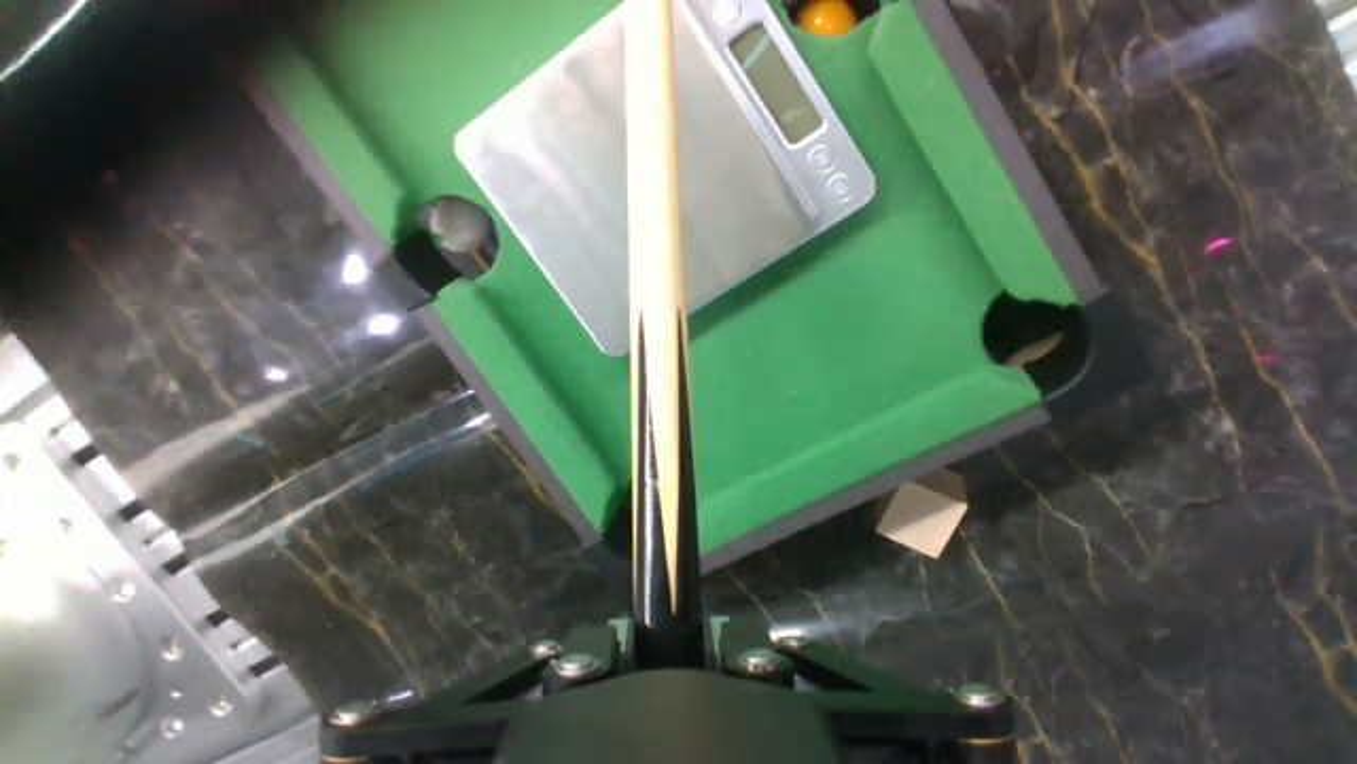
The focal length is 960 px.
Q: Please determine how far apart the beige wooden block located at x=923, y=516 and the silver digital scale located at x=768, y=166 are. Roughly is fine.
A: About 18 cm, straight-line.
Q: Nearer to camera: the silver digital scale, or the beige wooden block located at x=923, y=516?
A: The silver digital scale, it seems.
